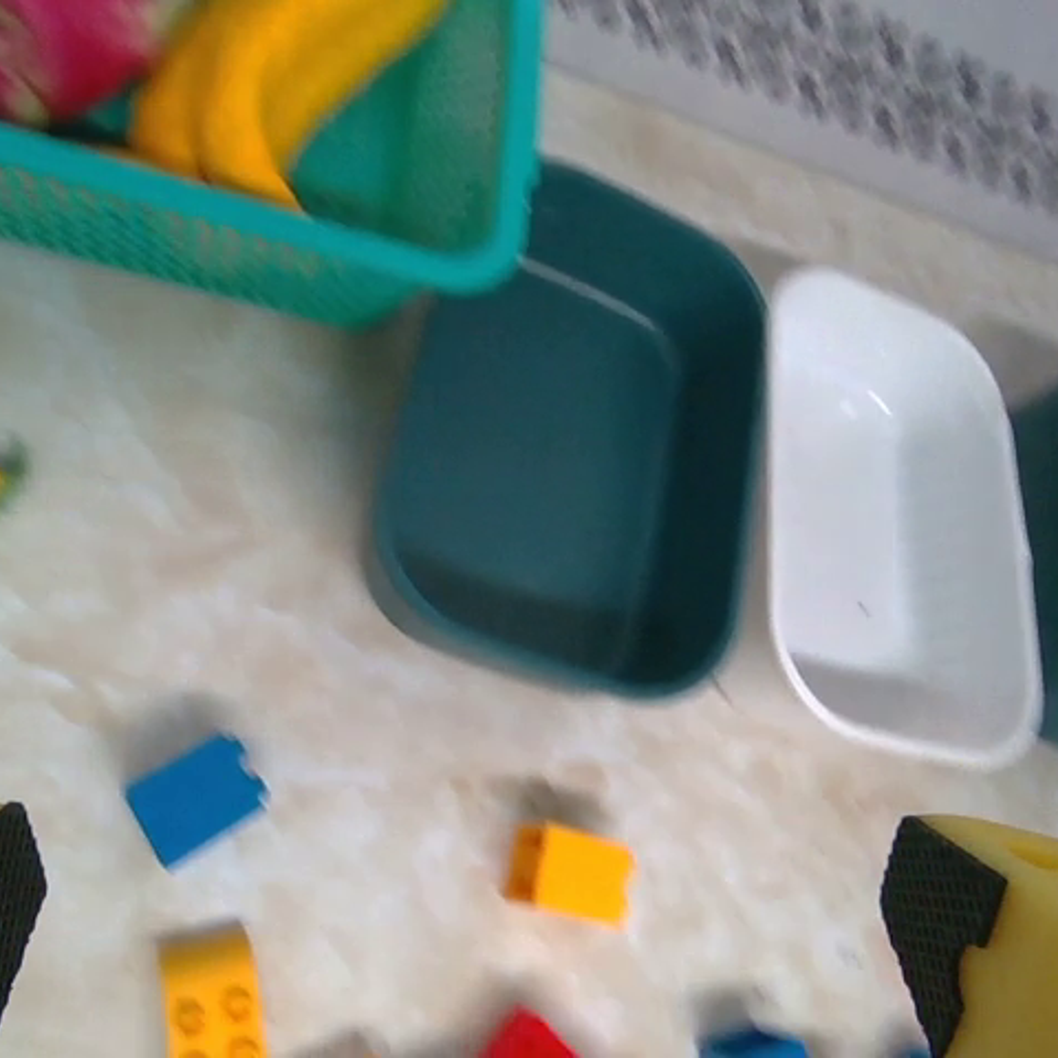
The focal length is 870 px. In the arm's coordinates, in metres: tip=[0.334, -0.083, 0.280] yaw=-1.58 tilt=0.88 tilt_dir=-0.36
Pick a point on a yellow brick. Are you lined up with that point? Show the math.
Yellow brick: at (569, 871)
Where the gripper would land if lowered vertically: (195, 856)
Offset right in the image ~ 0.144 m
Offset up in the image ~ -0.005 m
Image right, in the arm's axes = (cos(yaw), sin(yaw)) = (cos(-1.58), sin(-1.58)) = (-0.009, -1.000)
Image up, in the arm's axes = (-sin(yaw), cos(yaw)) = (1.000, -0.009)
Move = offset right * image right + offset up * image up = 0.144 * (-0.009, -1.000) + (-0.005) * (1.000, -0.009) = (-0.006, -0.144) m
New position = tip + move = (0.334, -0.083) + (-0.006, -0.144) = (0.328, -0.227) m
Distance to move = sqrt((-0.006)**2 + (-0.144)**2) = 0.144 m
Lined up (within 0.02 m)? 0.144 >= 0.02, so no
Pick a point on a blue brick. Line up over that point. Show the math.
Blue brick: at (201, 794)
Where the gripper would land if lowered vertically: (195, 856)
Offset right in the image ~ 0.000 m
Offset up in the image ~ 0.021 m
Image right, in the arm's axes = (cos(yaw), sin(yaw)) = (cos(-1.58), sin(-1.58)) = (-0.009, -1.000)
Image up, in the arm's axes = (-sin(yaw), cos(yaw)) = (1.000, -0.009)
Move = offset right * image right + offset up * image up = 0.000 * (-0.009, -1.000) + 0.021 * (1.000, -0.009) = (0.021, 0.000) m
New position = tip + move = (0.334, -0.083) + (0.021, 0.000) = (0.355, -0.083) m
Distance to move = sqrt(0.021**2 + 0.000**2) = 0.021 m
Lined up to begin with (within 0.02 m)? 0.021 >= 0.02, so no
